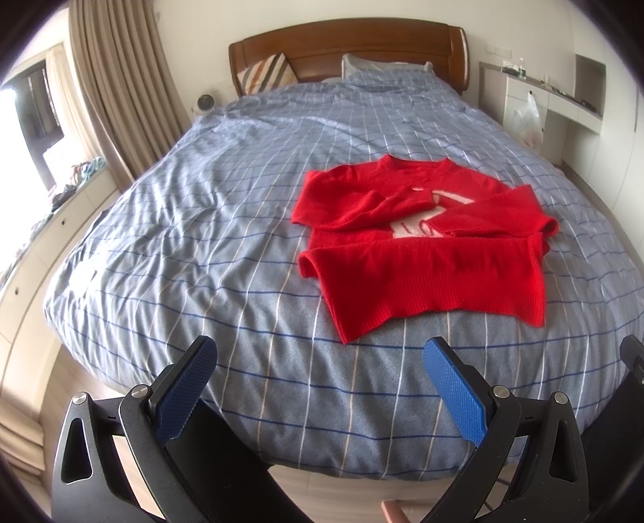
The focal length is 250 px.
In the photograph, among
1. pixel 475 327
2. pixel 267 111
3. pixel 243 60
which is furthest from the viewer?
pixel 243 60

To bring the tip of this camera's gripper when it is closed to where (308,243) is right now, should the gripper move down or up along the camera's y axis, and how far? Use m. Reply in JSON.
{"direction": "up", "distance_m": 0.070}

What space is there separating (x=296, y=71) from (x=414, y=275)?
6.180ft

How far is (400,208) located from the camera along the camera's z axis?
346 millimetres

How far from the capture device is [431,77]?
112.2 centimetres

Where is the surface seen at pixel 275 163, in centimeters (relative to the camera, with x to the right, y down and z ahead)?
(-10.4, -25.2, 55.5)

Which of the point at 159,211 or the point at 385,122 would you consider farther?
the point at 385,122

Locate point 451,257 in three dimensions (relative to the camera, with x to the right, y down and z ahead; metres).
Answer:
(0.157, -0.013, 0.264)

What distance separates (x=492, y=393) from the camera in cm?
6.0

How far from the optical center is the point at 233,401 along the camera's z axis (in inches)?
9.33

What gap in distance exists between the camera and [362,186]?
43.5 cm

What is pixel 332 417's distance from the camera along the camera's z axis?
0.228m

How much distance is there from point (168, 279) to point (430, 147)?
63.6 cm

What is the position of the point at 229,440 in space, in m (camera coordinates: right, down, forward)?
(-0.100, 0.193, 0.217)

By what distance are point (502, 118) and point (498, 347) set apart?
1.872 metres

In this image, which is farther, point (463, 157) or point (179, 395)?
point (463, 157)

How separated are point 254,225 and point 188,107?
91.45 inches

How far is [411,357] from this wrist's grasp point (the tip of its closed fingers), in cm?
14.6

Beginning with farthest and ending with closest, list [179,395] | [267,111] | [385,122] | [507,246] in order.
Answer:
[267,111], [385,122], [507,246], [179,395]

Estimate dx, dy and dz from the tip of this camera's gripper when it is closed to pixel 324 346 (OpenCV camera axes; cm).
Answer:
(0.6, 4.8, 12.1)

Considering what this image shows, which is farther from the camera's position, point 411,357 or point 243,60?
point 243,60

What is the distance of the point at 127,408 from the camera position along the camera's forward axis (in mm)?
52

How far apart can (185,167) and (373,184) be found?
609mm

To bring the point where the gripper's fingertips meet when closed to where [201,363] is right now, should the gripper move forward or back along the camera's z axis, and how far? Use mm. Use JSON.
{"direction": "back", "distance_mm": 40}

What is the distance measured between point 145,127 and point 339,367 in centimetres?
227.4

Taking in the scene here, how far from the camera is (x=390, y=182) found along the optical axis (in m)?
0.435

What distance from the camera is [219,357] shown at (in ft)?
0.857
